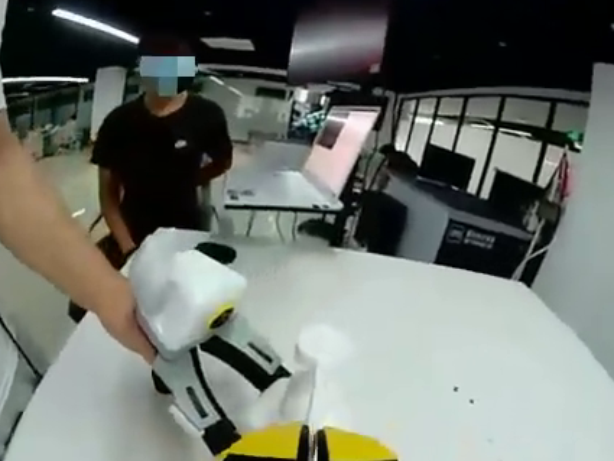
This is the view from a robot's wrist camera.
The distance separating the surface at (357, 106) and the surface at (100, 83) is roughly 594.8 cm.
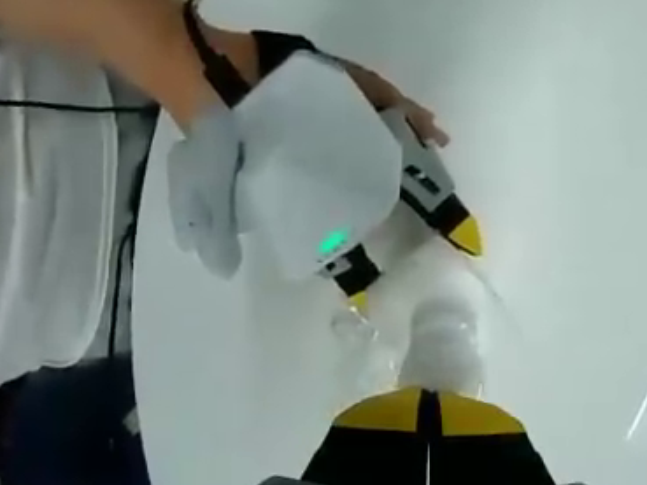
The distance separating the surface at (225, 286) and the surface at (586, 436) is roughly 38.9 cm.
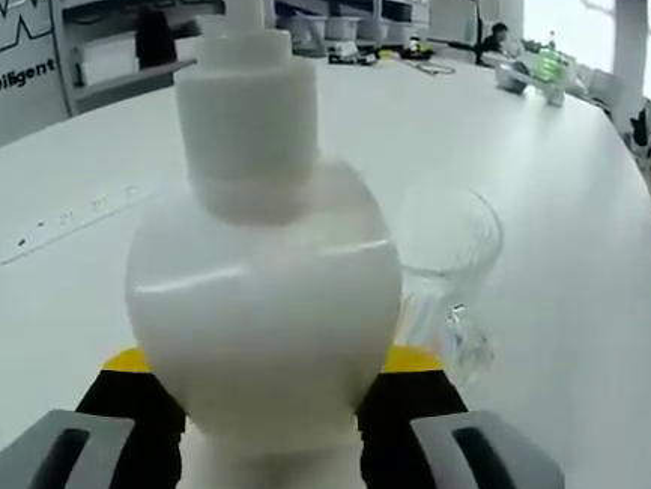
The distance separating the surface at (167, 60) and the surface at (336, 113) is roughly 227.2 cm.
